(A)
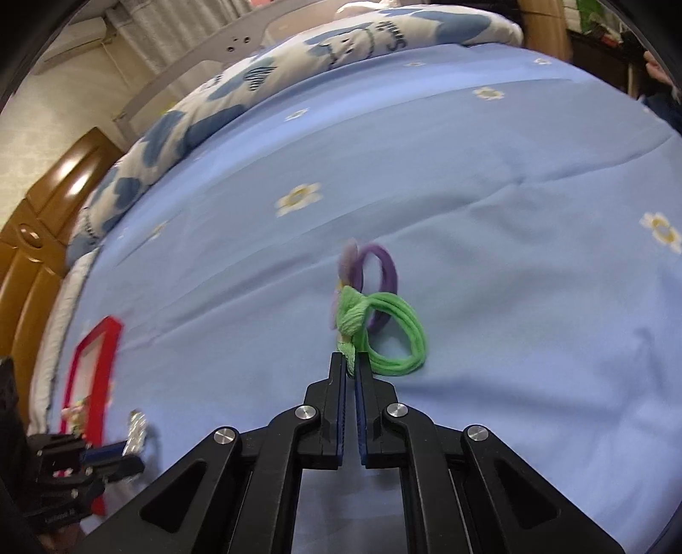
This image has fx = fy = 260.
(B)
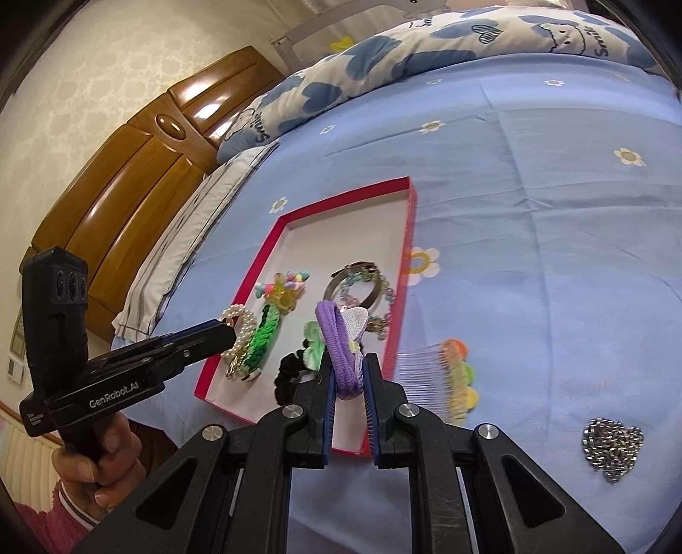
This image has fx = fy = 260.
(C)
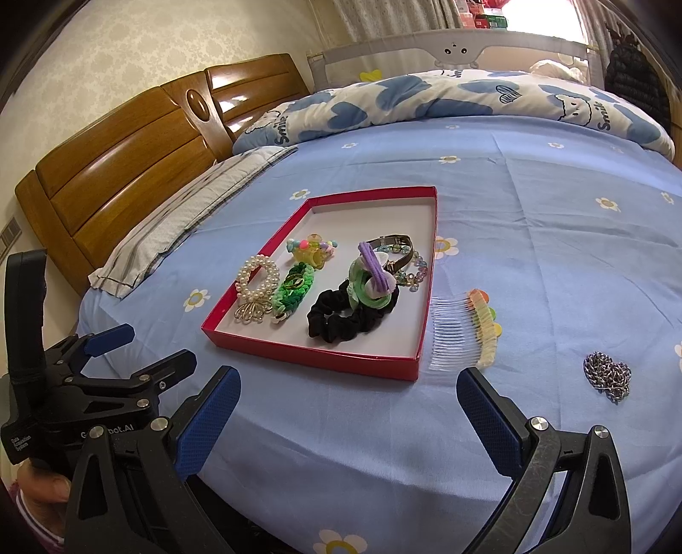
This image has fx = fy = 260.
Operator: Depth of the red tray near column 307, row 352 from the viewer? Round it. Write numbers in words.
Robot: nineteen centimetres
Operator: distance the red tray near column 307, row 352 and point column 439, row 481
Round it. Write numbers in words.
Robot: thirteen centimetres
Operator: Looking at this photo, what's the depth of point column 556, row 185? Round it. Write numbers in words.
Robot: thirty-two centimetres
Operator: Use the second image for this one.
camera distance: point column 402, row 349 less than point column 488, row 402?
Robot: no
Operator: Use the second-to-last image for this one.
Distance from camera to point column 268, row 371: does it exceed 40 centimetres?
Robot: no
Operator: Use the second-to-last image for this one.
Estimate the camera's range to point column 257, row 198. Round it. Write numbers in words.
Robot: fifty-seven centimetres
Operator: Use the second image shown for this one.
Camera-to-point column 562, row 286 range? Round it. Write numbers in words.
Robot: fifteen centimetres
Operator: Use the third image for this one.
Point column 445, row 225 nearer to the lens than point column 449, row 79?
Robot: yes
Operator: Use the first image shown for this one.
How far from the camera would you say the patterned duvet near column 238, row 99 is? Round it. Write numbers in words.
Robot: fifty-five centimetres
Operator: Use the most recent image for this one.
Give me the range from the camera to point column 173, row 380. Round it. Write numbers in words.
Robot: thirteen centimetres
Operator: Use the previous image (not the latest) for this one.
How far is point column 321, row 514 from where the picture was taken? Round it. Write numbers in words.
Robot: fourteen centimetres
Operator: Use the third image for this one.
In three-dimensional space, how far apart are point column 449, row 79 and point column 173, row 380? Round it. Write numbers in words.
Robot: one hundred thirteen centimetres
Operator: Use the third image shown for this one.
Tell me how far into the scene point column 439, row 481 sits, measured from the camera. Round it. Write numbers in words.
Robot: twelve centimetres
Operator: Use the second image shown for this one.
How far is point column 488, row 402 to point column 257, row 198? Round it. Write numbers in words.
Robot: sixty centimetres
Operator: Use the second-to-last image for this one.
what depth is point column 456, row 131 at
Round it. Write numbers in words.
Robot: thirty-three centimetres
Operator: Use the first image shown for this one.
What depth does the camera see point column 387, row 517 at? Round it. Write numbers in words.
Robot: nine centimetres
